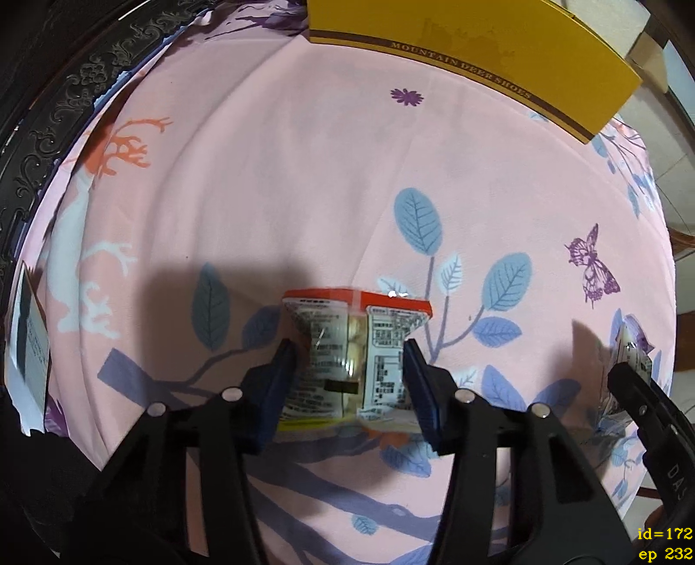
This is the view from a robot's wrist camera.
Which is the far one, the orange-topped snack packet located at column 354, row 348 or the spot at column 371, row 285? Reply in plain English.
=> Depth comparison of the orange-topped snack packet located at column 354, row 348 and the spot at column 371, row 285: the farther is the spot at column 371, row 285.
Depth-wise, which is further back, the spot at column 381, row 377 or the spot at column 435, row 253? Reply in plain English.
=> In terms of distance to the camera, between the spot at column 381, row 377 and the spot at column 435, row 253 the larger belongs to the spot at column 435, row 253.
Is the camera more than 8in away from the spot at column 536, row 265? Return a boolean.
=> False
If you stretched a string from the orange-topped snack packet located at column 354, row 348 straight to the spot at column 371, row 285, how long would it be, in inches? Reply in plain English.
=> The spot at column 371, row 285 lies at a distance from the orange-topped snack packet located at column 354, row 348 of about 1.7in.
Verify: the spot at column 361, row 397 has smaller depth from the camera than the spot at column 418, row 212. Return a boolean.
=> True
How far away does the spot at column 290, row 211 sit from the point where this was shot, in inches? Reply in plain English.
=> The z-distance from the camera to the spot at column 290, row 211 is 5.7in.
